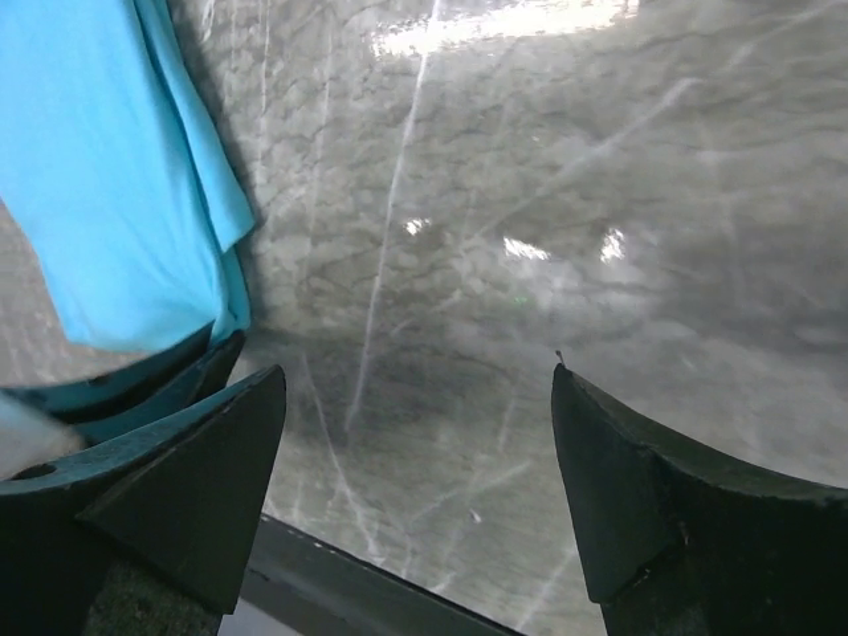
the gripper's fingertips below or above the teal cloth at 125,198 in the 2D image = below
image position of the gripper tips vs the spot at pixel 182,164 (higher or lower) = lower
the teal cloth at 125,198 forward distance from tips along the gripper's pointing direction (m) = 0.140
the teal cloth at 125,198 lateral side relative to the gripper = left
